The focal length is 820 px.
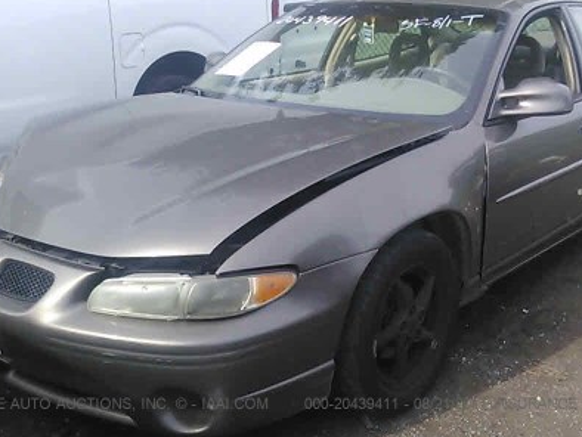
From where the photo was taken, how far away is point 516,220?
11.8 feet

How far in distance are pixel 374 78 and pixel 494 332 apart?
4.28 feet

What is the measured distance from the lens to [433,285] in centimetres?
316

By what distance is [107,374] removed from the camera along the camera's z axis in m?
2.51

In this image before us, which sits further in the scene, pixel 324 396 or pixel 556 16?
pixel 556 16

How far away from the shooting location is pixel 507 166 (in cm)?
347

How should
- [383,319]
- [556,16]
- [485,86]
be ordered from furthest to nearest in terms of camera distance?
[556,16] > [485,86] > [383,319]

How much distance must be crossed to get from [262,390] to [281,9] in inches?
183

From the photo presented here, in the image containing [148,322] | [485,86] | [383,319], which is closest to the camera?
[148,322]

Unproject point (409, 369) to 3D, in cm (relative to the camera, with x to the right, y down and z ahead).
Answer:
(46, 58, 316)

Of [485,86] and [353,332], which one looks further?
[485,86]

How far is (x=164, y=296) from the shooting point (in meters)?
2.47

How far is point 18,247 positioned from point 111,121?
992 millimetres

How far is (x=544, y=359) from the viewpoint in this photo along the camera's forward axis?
3594 millimetres

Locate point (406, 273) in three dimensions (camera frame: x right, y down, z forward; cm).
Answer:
(43, 20, 302)

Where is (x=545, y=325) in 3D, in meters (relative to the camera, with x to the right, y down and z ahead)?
(1.22, 0.51, 3.92)

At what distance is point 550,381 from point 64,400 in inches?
77.2

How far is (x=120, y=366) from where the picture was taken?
249 centimetres

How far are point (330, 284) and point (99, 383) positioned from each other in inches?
31.0

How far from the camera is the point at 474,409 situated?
10.4ft

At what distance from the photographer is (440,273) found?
10.4 ft

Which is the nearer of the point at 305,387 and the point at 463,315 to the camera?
the point at 305,387

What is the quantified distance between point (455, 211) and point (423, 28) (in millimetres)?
1097
